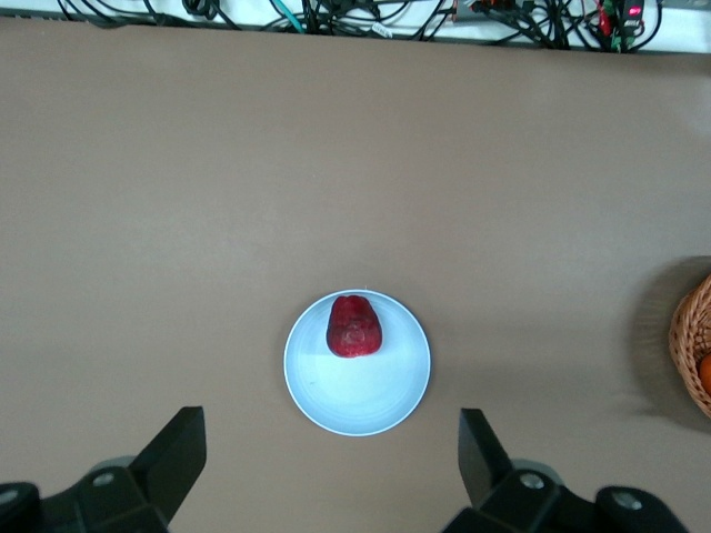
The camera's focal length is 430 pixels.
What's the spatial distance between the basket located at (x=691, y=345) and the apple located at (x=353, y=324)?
around 44.6 centimetres
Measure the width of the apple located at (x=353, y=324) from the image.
around 6.4 centimetres
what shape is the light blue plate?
The plate is round.
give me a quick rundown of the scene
A dark red apple-like fruit sits on a light blue plate on a plain beige-grey surface. A wicker basket with something orange in it is partly visible on the right, and a tangle of cables runs along the top. Two black gripper parts come in from the bottom corners.
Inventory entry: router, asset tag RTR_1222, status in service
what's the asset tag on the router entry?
RTR_1222
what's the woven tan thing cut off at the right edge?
It's a wicker basket, only partly in view.
